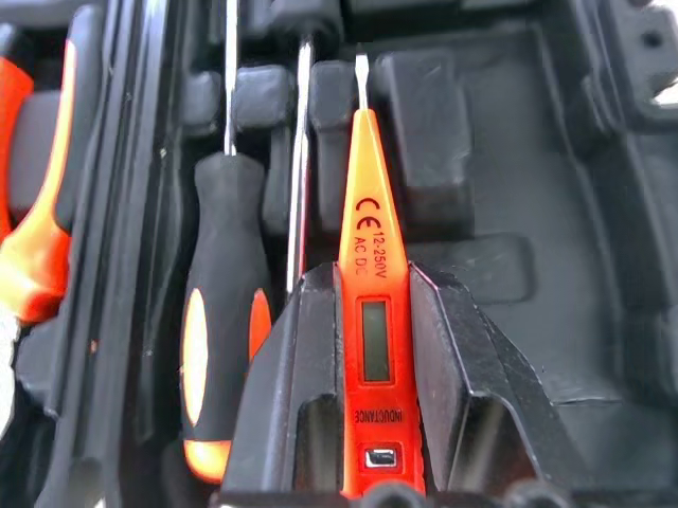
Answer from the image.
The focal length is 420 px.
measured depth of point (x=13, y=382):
0.11 m
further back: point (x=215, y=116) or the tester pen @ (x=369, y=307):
point (x=215, y=116)
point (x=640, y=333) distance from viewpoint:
0.10 m
